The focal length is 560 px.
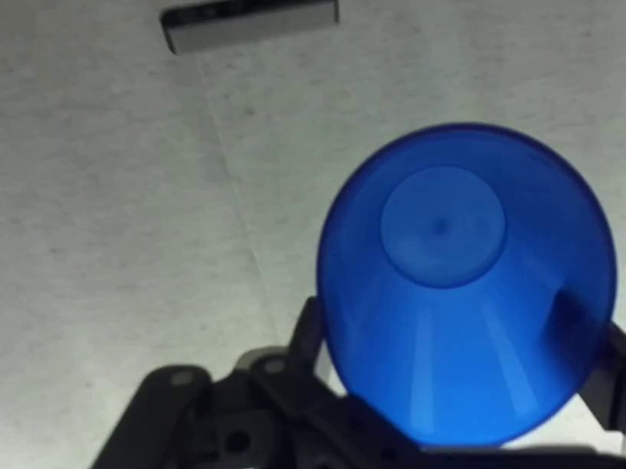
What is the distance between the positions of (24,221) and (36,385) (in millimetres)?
355

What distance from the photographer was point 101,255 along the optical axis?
3.648 ft

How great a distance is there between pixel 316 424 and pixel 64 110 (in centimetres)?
108.8

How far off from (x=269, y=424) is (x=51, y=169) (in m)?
1.088

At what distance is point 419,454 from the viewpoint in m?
0.082

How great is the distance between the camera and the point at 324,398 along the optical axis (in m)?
0.103

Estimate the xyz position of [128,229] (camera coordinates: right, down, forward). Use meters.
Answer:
(-0.356, -0.008, 1.097)

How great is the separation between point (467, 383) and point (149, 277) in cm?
103.7

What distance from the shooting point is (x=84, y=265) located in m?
1.118

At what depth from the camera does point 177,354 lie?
3.807 ft

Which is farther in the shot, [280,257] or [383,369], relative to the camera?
[280,257]

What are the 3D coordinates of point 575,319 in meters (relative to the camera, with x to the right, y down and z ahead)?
(0.066, 0.022, 0.138)

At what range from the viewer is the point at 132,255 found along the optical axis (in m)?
1.109

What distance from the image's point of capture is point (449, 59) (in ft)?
3.311

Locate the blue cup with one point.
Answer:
(464, 277)

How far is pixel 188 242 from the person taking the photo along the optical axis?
1099mm
